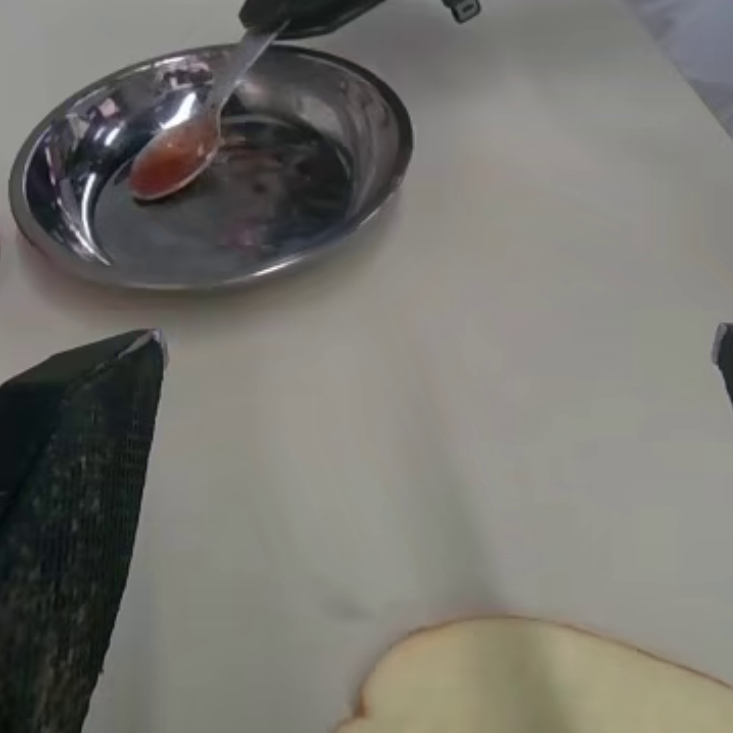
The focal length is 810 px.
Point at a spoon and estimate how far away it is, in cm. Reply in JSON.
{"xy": [178, 154], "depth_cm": 30.4}
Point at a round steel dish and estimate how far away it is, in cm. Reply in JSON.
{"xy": [315, 156], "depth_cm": 30.4}
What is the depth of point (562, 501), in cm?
20.5
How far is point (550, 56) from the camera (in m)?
0.360
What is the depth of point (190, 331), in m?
0.254
